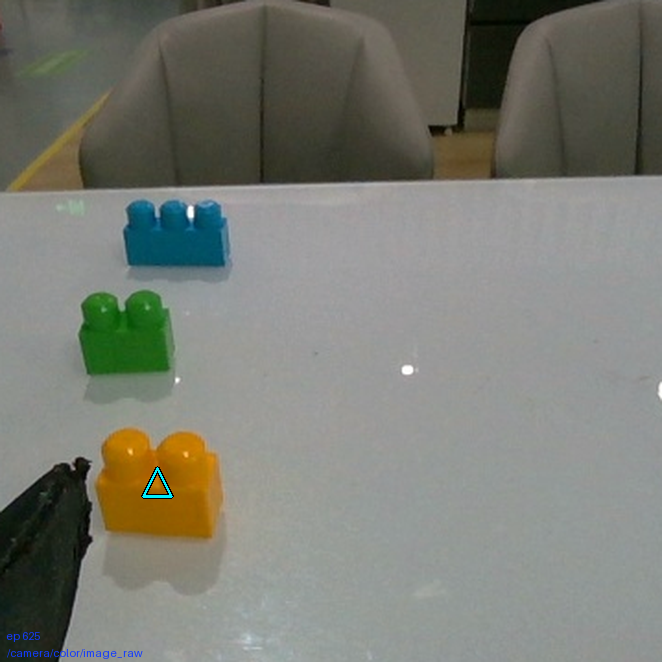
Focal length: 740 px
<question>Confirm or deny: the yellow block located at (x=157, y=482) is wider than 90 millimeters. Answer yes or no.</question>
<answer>no</answer>
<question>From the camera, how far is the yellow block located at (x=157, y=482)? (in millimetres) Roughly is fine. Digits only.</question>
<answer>398</answer>
